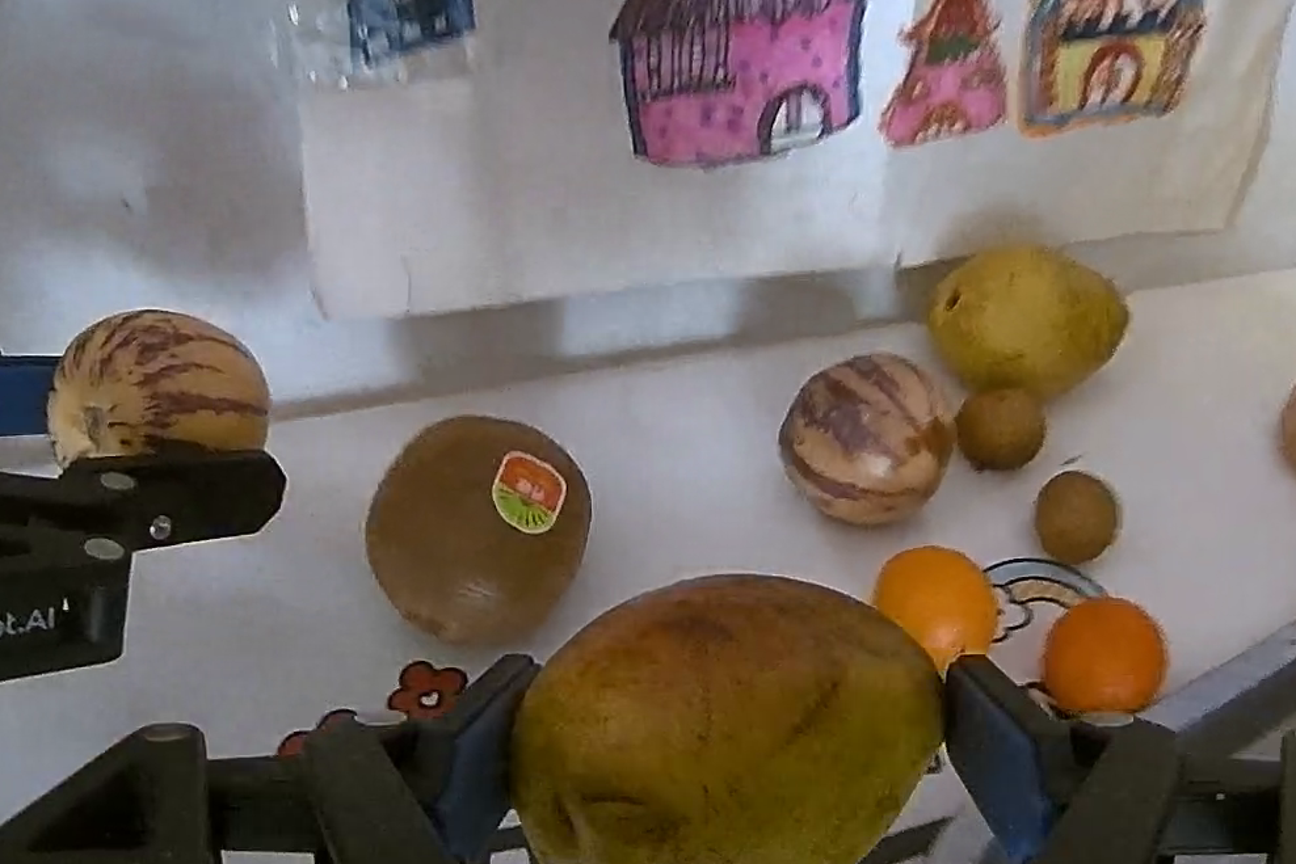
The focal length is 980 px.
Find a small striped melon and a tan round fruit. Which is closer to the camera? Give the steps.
Small striped melon: at (869, 426), depth ≈ 26.6 cm
Tan round fruit: at (147, 379), depth ≈ 17.7 cm
Compare the depths: 17.7 < 26.6
Answer: tan round fruit
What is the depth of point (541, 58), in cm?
26.6
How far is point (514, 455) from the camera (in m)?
0.24
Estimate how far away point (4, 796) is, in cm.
19.8
